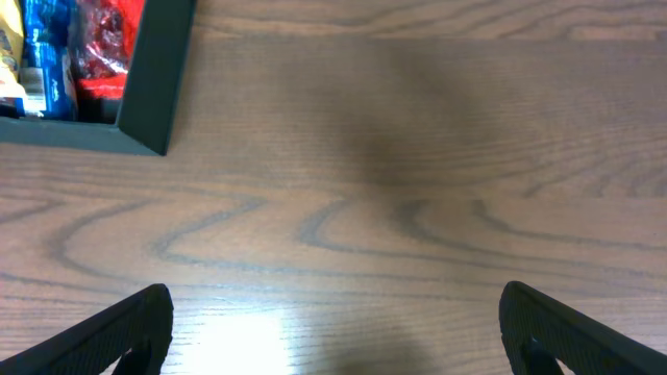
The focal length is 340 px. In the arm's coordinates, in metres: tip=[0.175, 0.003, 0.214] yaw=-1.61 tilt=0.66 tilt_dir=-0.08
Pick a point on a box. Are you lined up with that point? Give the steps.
Box: pixel (136, 134)
Where the gripper would land, going straight down: (324, 278)
Error right in the picture ≈ -0.158 m
Error up in the picture ≈ 0.116 m
Picture right, in the arm's axes = (cos(yaw), sin(yaw)) = (cos(-1.61), sin(-1.61)) = (-0.039, -0.999)
Picture up, in the arm's axes = (-sin(yaw), cos(yaw)) = (0.999, -0.039)
Move = error right × picture right + error up × picture up = -0.158 × (-0.039, -0.999) + 0.116 × (0.999, -0.039) = (0.122, 0.153) m
Target = tip + move = (0.175, 0.003) + (0.122, 0.153) = (0.297, 0.156) m
Distance to move = √(0.122² + 0.153²) = 0.196 m
Lined up (within 0.02 m)? 0.196 ≥ 0.02, so no
